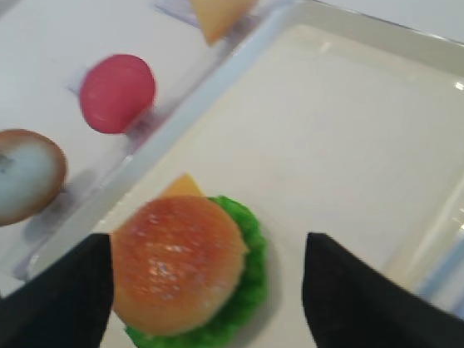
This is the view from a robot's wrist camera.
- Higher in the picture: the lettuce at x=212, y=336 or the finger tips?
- the finger tips
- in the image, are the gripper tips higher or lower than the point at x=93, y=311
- higher
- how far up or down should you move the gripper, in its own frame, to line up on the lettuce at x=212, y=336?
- down: 127 millimeters
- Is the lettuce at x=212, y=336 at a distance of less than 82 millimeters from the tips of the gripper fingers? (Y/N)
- N
